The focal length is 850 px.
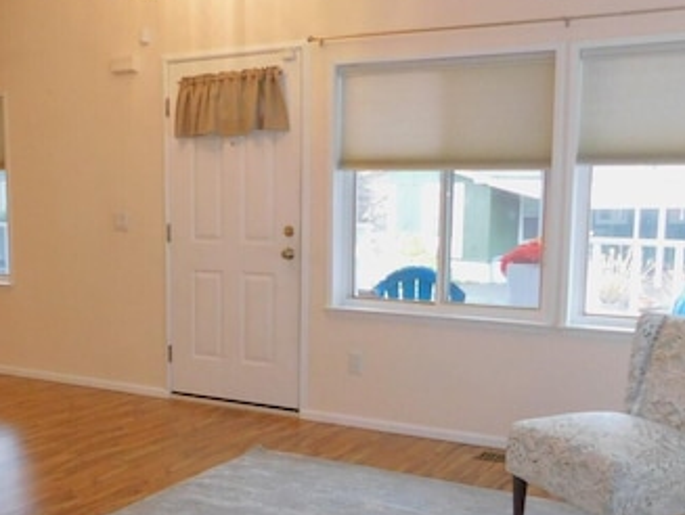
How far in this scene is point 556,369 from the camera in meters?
4.52

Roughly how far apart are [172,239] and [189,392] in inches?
40.4

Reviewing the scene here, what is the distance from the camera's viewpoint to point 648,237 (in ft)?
14.5

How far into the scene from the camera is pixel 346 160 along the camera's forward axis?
503 centimetres

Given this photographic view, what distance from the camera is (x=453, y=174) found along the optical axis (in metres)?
4.82

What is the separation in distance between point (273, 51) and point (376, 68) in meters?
0.66

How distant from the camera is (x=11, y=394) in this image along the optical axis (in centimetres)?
556

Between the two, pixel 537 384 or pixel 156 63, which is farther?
pixel 156 63

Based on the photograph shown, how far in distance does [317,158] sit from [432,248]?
2.80 feet

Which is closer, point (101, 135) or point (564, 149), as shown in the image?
point (564, 149)

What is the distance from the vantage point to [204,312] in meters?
5.47

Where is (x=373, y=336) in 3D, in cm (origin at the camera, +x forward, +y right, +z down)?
(496, 18, 46)

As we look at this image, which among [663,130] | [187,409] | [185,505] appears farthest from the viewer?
[187,409]

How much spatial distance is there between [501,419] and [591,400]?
0.47 meters

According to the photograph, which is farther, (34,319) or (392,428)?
(34,319)

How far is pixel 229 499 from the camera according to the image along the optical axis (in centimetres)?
360

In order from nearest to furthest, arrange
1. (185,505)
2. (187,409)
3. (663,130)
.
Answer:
(185,505)
(663,130)
(187,409)

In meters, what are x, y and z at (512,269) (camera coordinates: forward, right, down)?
(4.72, 0.90, 0.07)

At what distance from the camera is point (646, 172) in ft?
14.4

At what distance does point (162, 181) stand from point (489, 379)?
8.06ft

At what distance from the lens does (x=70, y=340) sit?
5.94 metres

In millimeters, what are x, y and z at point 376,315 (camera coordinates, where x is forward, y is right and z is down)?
(4951, 187, 338)

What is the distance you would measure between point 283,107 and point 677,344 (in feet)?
8.64
